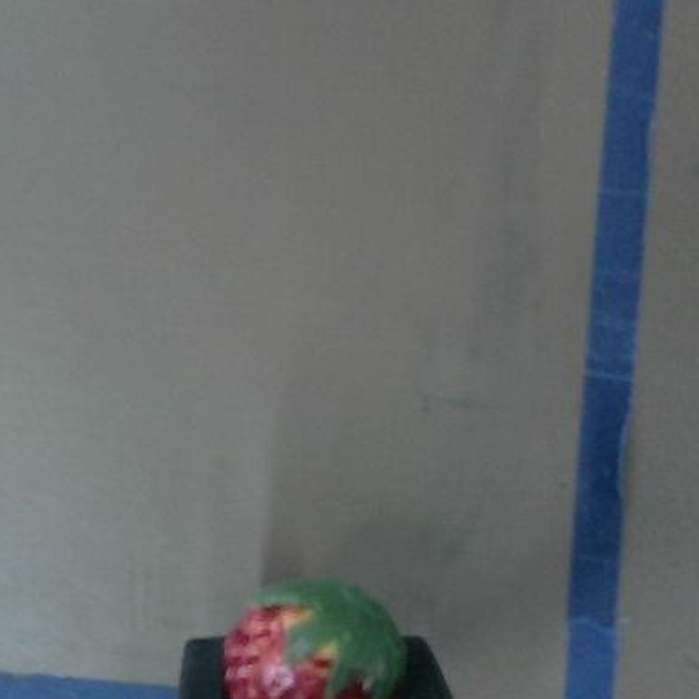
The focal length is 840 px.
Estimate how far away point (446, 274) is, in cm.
17.1
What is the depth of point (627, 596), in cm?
17.2
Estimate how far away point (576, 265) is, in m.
0.170
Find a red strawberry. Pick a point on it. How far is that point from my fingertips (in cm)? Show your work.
Where the fingertips would meet: pixel (305, 691), depth ≈ 16.0 cm
Red strawberry: pixel (314, 658), depth ≈ 13.3 cm
Forward = object depth - fingertip depth = 13.3 - 16.0 = -2.7 cm
Right of the fingertips ≈ -0.1 cm
Down from the fingertips ≈ -1.5 cm
Straight-line distance = √(forward² + right² + down²) = √((-2.7)² + (-0.1)² + (-1.5)²) = 3.1 cm
